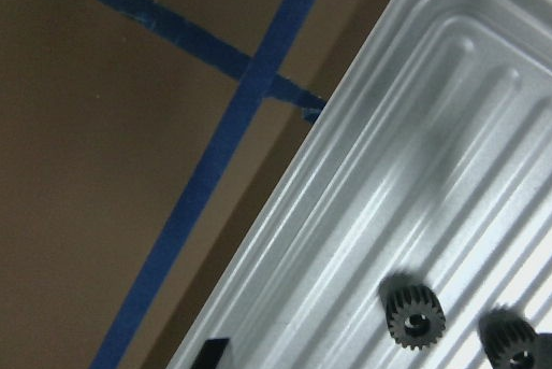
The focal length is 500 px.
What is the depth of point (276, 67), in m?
0.18
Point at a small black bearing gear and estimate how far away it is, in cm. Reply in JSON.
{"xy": [415, 317], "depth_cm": 18.9}
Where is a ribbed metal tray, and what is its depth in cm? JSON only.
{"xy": [494, 155], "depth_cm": 18.2}
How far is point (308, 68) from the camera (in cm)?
17.8
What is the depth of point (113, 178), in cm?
18.7
